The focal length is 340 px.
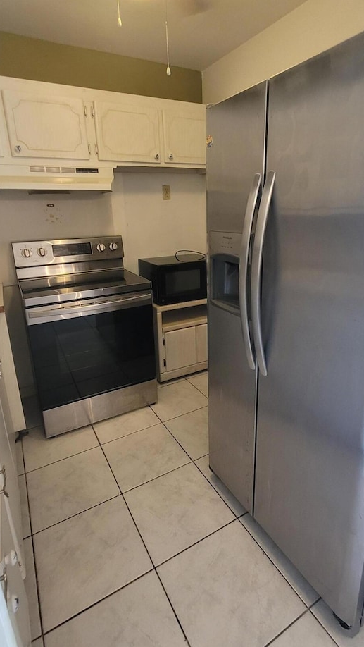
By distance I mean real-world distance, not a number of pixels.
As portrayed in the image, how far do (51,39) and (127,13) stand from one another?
618 millimetres

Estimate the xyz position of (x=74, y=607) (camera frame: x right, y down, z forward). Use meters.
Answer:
(-0.38, 1.01, 1.31)

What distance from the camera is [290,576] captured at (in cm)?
135

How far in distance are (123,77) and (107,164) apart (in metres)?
0.78

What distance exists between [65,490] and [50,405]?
1.62ft

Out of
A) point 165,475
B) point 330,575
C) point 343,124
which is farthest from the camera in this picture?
point 165,475

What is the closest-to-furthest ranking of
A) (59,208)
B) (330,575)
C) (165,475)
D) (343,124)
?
1. (343,124)
2. (330,575)
3. (165,475)
4. (59,208)

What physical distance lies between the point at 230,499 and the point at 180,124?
7.76 feet

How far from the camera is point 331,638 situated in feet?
3.80

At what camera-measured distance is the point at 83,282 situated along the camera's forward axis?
2249 millimetres

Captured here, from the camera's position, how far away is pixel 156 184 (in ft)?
8.84

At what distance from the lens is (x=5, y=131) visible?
1835 millimetres

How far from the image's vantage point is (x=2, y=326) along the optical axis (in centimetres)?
182

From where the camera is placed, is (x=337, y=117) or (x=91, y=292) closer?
(x=337, y=117)

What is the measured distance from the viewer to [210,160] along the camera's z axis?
1279 millimetres

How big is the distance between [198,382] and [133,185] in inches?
64.8

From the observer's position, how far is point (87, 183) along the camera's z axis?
205 cm

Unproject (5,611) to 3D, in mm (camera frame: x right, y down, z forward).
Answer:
(-326, 532, 684)

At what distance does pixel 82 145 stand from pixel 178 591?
2.29m

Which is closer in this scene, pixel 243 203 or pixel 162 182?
pixel 243 203

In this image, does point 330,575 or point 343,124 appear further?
point 330,575

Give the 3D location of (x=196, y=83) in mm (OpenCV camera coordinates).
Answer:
(117, -1988, 2642)

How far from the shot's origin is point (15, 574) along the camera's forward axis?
3.33 ft
